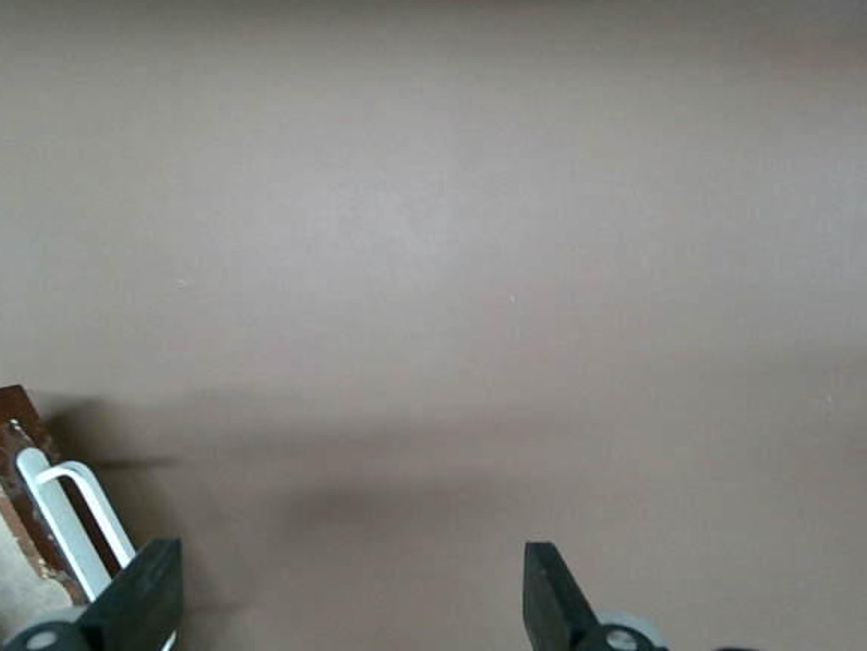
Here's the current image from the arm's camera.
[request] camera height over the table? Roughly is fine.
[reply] roughly 600 mm
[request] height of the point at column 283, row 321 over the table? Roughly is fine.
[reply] roughly 0 mm
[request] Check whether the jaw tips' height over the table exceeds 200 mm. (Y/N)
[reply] Y
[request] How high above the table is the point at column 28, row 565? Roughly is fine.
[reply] roughly 157 mm
